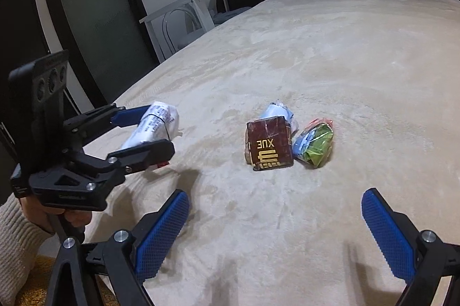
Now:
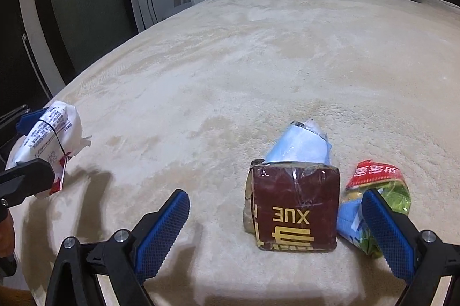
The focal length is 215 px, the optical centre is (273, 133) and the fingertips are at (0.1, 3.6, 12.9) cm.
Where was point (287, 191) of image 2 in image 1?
[262, 131]
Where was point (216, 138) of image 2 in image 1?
[230, 120]
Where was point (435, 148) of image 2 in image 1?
[365, 108]
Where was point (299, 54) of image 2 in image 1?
[283, 65]
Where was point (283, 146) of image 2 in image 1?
[264, 115]
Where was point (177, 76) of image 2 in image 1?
[202, 89]
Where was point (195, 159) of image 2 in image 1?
[219, 132]
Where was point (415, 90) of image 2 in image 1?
[362, 76]
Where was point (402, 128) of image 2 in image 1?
[343, 100]
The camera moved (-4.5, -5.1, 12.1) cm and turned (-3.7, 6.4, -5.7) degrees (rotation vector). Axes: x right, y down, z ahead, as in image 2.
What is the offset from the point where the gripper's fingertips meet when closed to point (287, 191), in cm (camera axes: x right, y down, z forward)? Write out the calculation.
Match in image 1: (262, 131)
Lens distortion: small
With the camera's turn undone = (262, 131) rotated by (3.7, -6.4, 5.7) degrees = (239, 115)
Parallax in y = 115 − 191 = -76 px
Pixels from centre = 115 − 133 = -18 px
Depth = (focal length × move down − pixels from centre × move ahead) / parallax = (215 × (-5.1) − (-18) × 12.1) / (-76) = (-1096.5 − (-217.8)) / (-76) = -878.7 / (-76) = 11.6 cm
Right of the camera = (x − centre x) × depth / focal length = (287 − 273) × 11.6 / 215 = 0.8 cm
Down from the camera = (y − centre y) × depth / focal length = (191 − 133) × 11.6 / 215 = 3.1 cm
From the fingertips = (right, down, depth) − fingertips = (0.8, 3.1, 11.6) − (0.1, 3.6, 12.9) = (0.7, -0.5, -1.3) cm
Between the fingers? yes
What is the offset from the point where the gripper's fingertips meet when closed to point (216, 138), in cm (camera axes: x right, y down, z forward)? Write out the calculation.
Match in image 1: (230, 120)
Lens distortion: small
With the camera's turn undone = (230, 120) rotated by (3.7, -6.4, 5.7) degrees = (206, 100)
Parallax in y = 100 − 138 = -38 px
Pixels from centre = 100 − 133 = -33 px
Depth = (focal length × move down − pixels from centre × move ahead) / parallax = (215 × (-5.1) − (-33) × 12.1) / (-38) = (-1096.5 − (-399.3)) / (-38) = -697.2 / (-38) = 18.3 cm
Right of the camera = (x − centre x) × depth / focal length = (216 − 273) × 18.3 / 215 = -4.9 cm
Down from the camera = (y − centre y) × depth / focal length = (138 − 133) × 18.3 / 215 = 0.4 cm
From the fingertips = (right, down, depth) − fingertips = (-4.9, 0.4, 18.3) − (0.1, 3.6, 12.9) = (-5.0, -3.2, 5.4) cm
Between the fingers? no
